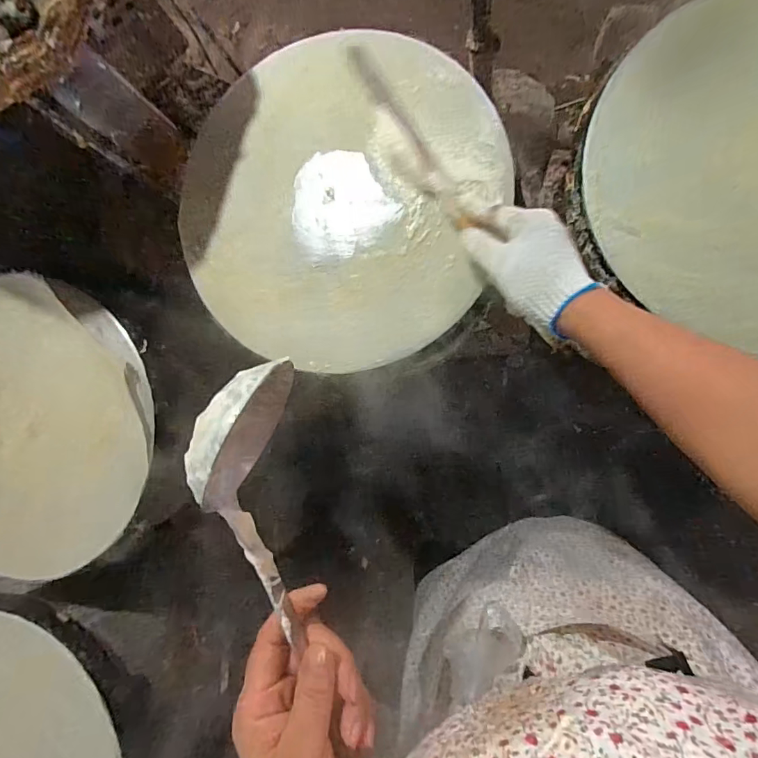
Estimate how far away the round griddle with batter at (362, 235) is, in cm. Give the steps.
Edge pixels: (345, 30), (345, 374)
True span: about 38.3 cm
Span in pixels = 374 - 30 = 344 px
Focal length: about 460 px
Distance = focal length * true span / span in pixels = 460 * 38.3 / 344 = 51.2 cm
